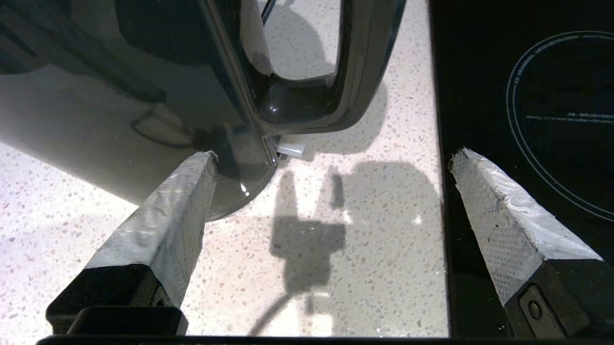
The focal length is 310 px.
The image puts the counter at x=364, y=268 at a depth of 23.6 centimeters.
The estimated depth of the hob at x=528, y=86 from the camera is 28.5 centimeters.
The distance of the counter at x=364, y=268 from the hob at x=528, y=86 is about 22.6 centimeters.
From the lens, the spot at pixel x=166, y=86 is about 11.8 centimeters away.
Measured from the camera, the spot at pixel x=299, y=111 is 15.6 centimeters away.
